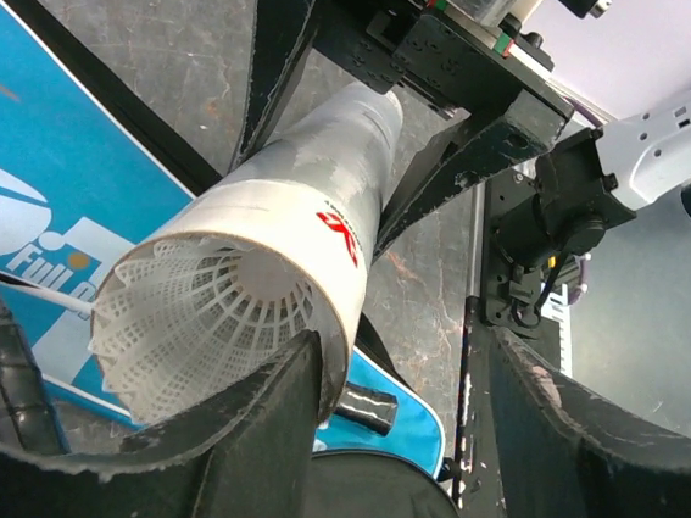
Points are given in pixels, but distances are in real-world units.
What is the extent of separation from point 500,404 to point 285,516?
5.3 cm

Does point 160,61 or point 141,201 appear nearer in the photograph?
point 141,201

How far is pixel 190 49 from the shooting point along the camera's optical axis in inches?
18.57

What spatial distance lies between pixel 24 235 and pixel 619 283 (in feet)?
1.91

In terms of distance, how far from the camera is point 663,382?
560 mm

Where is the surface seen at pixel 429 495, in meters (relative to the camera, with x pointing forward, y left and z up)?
(0.353, -0.058, -0.163)

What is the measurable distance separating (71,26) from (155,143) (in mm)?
116

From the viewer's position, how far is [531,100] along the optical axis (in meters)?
0.17

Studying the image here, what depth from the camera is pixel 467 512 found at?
40.1 centimetres

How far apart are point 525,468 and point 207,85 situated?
439 millimetres

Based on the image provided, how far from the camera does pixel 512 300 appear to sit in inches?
19.61

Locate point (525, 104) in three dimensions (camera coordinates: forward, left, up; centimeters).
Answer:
(17.0, -6.0, 5.1)

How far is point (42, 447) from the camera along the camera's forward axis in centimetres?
26.8

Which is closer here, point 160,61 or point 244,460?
point 244,460

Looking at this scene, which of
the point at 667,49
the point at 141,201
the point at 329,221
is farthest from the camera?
the point at 667,49

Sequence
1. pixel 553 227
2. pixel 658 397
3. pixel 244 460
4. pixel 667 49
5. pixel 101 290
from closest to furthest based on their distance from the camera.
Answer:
pixel 244 460, pixel 101 290, pixel 553 227, pixel 658 397, pixel 667 49

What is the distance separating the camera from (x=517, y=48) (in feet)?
0.56

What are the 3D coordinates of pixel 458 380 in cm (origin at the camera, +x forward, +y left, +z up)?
(44.8, -9.9, -10.6)

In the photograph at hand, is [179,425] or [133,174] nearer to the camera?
[179,425]

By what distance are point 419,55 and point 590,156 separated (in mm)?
282

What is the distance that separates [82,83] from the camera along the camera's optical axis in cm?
40.1

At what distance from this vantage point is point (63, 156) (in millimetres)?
375

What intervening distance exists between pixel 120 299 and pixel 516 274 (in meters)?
0.43
